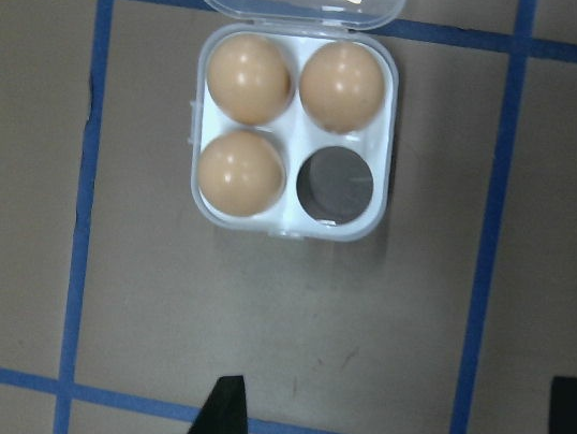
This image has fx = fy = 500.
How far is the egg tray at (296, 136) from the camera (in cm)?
25.8
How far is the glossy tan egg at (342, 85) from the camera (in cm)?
22.8
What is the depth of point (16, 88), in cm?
29.2
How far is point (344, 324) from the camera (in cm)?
29.2
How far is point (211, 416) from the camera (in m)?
0.12
